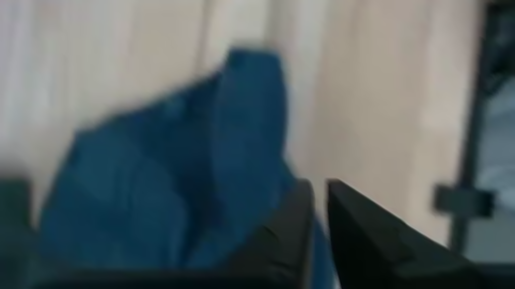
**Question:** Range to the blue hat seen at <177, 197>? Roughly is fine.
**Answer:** Looks like 25 centimeters.

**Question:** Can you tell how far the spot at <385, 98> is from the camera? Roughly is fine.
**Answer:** It's 27 centimeters away.

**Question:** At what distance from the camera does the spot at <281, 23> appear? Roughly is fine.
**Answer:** 25 centimeters from the camera.

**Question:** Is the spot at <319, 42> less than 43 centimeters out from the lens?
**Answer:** yes

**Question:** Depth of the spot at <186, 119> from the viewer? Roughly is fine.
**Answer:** About 25 centimeters from the camera.

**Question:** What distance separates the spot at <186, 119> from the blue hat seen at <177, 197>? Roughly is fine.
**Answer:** Around 6 centimeters.

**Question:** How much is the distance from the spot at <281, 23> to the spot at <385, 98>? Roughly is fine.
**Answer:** 10 centimeters

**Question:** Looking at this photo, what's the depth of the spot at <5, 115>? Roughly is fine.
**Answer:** It's roughly 24 centimeters from the lens.

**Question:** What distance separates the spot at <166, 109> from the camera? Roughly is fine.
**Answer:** Somewhere near 25 centimeters.

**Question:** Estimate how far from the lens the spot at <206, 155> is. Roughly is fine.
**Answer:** Roughly 25 centimeters from the viewpoint.

